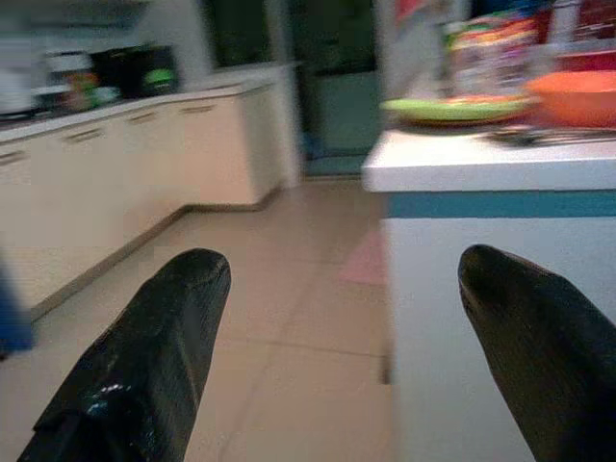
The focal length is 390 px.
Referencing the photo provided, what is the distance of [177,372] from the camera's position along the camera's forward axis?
6.8 centimetres

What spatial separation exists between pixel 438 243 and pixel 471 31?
0.569m

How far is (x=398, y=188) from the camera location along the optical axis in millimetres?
479

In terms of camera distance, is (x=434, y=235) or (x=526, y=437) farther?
(x=434, y=235)

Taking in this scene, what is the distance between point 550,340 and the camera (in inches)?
2.63

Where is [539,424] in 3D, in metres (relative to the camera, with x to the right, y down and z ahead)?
(0.042, 0.036, 0.072)

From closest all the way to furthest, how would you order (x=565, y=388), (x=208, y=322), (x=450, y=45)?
(x=565, y=388)
(x=208, y=322)
(x=450, y=45)

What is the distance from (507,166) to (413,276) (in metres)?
0.197

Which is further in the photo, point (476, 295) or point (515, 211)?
point (515, 211)

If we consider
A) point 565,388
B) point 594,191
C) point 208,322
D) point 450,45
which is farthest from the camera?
point 450,45

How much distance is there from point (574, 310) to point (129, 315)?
0.254 ft

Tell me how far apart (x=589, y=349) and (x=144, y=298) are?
0.247ft

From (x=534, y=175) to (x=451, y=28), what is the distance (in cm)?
57.8

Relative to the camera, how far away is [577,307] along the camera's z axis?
6.8cm

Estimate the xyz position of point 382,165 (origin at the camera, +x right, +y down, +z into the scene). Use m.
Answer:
(0.088, -0.080, 0.478)

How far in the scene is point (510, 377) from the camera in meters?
0.081

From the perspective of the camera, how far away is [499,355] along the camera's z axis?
85mm

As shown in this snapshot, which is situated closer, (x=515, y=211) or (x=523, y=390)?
(x=523, y=390)

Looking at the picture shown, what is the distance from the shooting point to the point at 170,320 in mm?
67

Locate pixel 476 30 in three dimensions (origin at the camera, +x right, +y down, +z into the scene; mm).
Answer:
(355, -429, 829)

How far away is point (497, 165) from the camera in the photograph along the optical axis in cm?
43.9

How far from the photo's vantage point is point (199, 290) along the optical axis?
0.081m
